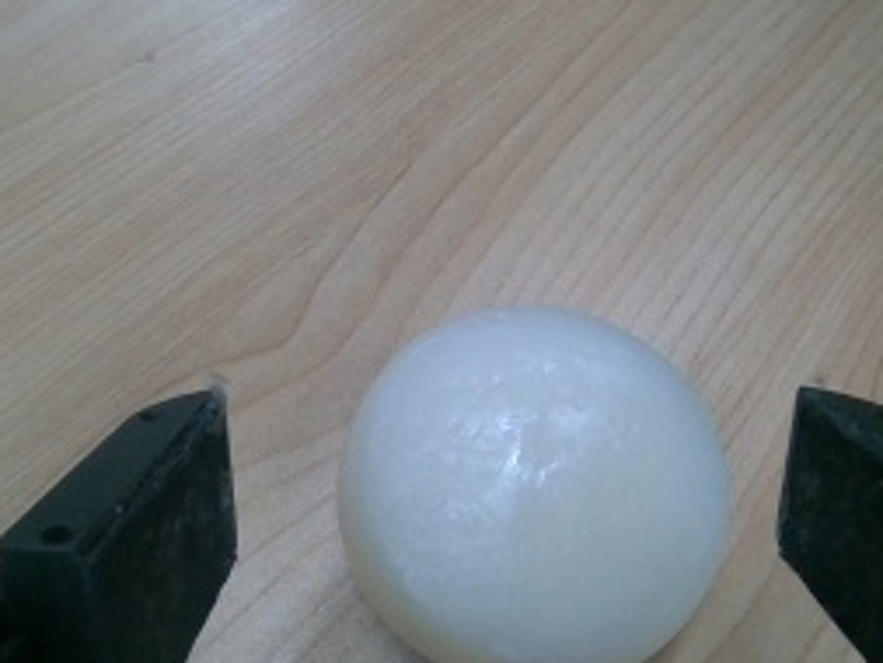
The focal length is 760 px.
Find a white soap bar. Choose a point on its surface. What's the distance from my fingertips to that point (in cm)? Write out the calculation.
Where the fingertips would meet: pixel (494, 441), depth: about 11.4 cm
White soap bar: pixel (535, 497), depth: about 11.7 cm
Ahead = object depth - fingertip depth = 11.7 - 11.4 = 0.3 cm
Right of the fingertips: about 0.7 cm
Down from the fingertips: about 0.9 cm
Total distance = sqrt(ahead^2 + right^2 + down^2) = sqrt(0.3^2 + 0.7^2 + 0.9^2) = 1.2 cm
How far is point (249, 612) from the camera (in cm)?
14.6
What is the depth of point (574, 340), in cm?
13.2
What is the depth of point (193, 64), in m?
0.210
